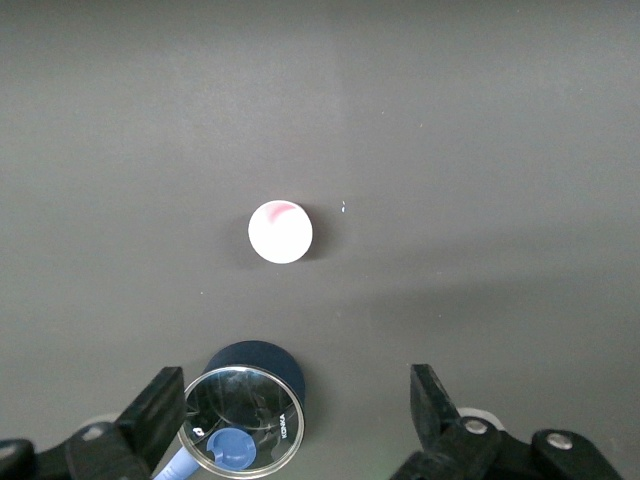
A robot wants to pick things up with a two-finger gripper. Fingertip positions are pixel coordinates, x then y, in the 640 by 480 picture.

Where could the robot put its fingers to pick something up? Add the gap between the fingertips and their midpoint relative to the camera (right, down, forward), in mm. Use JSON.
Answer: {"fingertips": [[253, 207], [311, 248]], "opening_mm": 90, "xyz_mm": [-51, -20, 497]}

